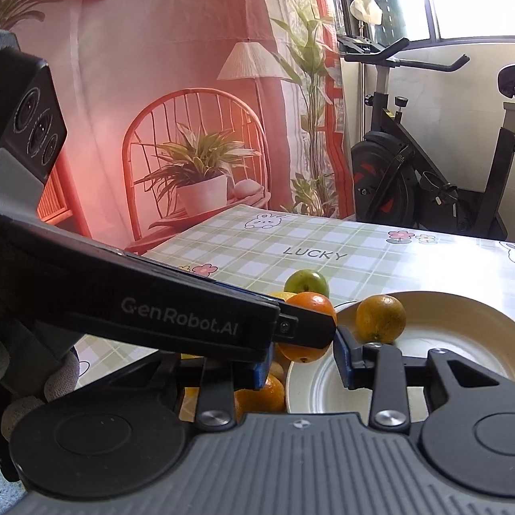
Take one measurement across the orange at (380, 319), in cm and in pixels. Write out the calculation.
Real size ≈ 4.1 cm
Edges: (355, 319), (406, 319)
Size in pixels = 406 - 355 = 51 px
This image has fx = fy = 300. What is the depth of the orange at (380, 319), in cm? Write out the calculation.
Depth = focal length * real size / size in pixels = 300 * 4.1 / 51 = 24.1 cm
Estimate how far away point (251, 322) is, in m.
0.076
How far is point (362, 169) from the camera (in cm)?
125.7
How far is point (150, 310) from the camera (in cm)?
6.0
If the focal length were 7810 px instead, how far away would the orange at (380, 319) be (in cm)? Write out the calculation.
Depth = focal length * real size / size in pixels = 7810 * 4.1 / 51 = 627.9 cm
